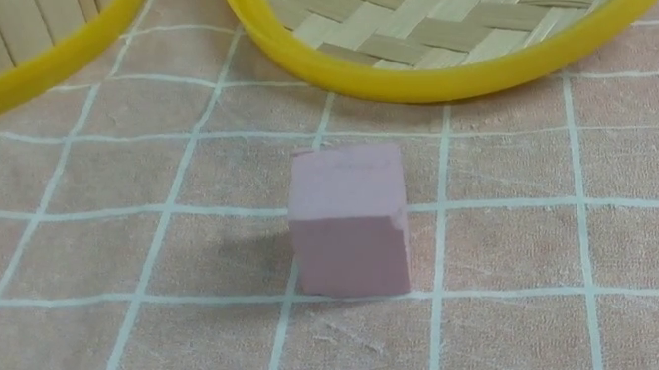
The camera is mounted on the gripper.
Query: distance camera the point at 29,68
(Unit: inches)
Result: 15.4 in
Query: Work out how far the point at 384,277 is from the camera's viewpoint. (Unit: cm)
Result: 28.0 cm
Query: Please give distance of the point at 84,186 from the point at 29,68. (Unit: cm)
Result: 7.2 cm
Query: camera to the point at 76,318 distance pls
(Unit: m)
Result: 0.298 m
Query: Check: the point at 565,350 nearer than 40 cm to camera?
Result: Yes
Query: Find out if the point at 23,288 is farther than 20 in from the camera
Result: No
